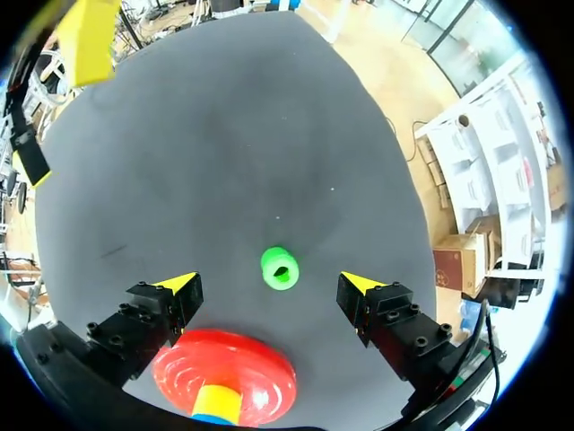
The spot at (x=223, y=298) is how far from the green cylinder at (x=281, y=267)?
3.0 inches
